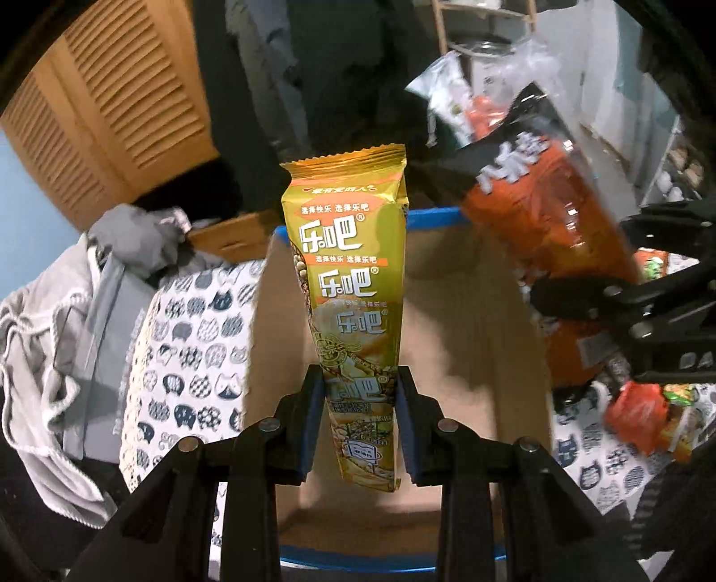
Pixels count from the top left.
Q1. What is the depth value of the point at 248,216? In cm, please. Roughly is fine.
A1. 71

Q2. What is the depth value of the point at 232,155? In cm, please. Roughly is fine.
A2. 46

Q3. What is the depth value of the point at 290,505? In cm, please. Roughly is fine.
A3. 22

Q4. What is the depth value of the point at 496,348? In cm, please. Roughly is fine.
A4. 26

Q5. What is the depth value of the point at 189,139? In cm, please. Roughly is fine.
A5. 47

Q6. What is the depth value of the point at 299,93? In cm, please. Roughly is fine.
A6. 35

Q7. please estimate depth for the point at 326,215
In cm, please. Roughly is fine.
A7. 8

